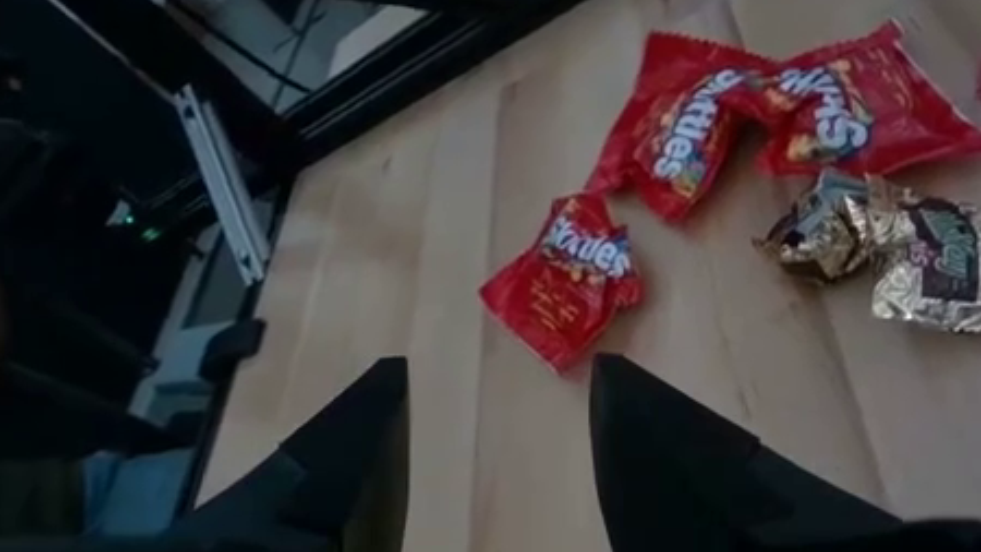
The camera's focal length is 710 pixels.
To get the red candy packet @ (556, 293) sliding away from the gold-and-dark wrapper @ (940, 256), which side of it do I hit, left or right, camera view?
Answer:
Right.
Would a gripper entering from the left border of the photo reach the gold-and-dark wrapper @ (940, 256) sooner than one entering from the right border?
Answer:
No.
